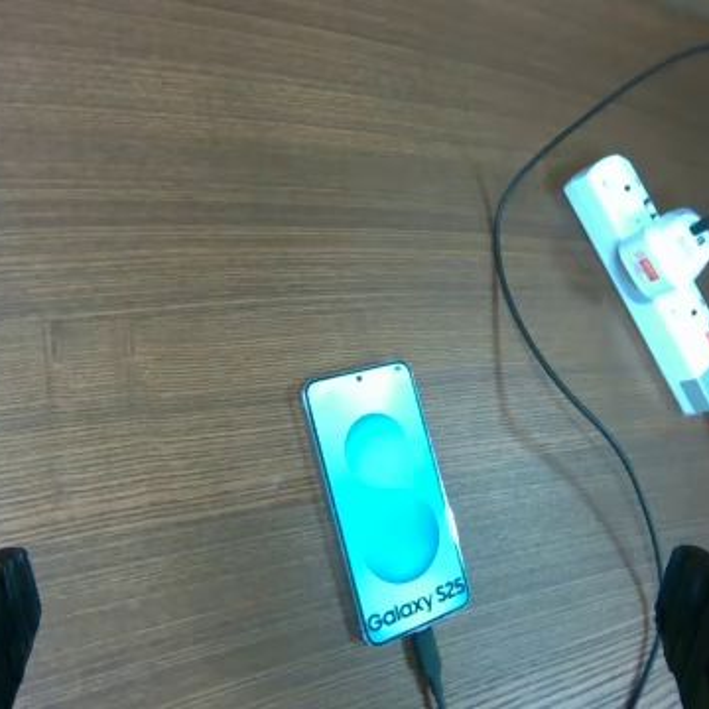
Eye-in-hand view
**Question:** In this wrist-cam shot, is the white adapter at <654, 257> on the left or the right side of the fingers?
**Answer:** right

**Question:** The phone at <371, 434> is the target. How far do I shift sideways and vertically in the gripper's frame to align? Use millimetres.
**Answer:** 11 right and 125 down

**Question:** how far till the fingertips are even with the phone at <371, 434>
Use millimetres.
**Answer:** 233

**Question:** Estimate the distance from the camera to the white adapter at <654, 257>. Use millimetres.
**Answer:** 439

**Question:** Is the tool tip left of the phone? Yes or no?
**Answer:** Yes

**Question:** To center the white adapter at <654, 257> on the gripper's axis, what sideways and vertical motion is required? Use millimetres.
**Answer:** 209 right and 59 down

